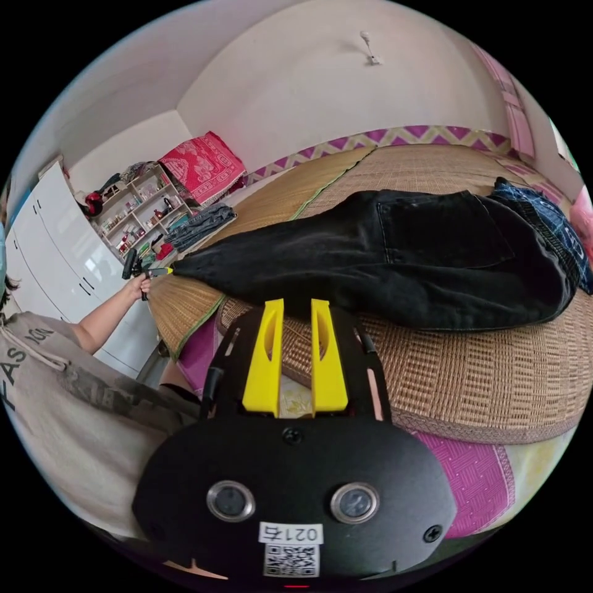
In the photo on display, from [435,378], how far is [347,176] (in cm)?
89.3

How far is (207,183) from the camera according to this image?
2.13 m

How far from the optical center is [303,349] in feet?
0.74

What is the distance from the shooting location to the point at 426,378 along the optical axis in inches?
5.70

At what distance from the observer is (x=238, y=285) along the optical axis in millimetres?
363

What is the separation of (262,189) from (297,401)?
169.7 centimetres

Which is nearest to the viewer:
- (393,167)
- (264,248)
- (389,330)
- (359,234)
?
(389,330)

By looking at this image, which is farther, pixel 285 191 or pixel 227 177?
pixel 227 177

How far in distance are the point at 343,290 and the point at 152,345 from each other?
120.18 inches

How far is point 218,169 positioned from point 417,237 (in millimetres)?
3166

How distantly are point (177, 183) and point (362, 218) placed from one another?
3087mm

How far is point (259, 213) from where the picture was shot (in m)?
0.75

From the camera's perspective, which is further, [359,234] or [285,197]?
[285,197]

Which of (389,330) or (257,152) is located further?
(257,152)

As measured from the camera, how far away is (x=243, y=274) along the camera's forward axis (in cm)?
38.7

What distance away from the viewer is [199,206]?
2.21m

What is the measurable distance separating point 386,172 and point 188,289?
3.045 ft

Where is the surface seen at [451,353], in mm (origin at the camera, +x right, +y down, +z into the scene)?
(171, 58, 146)

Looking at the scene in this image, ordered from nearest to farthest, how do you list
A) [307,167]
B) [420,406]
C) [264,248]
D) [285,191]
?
1. [420,406]
2. [264,248]
3. [285,191]
4. [307,167]

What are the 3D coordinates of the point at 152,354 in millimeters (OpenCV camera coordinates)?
(-2310, 837, 2094)

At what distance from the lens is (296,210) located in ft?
1.88

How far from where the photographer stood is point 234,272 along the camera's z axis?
41.7 centimetres

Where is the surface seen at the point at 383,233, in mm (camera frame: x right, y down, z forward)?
(153, -124, 284)
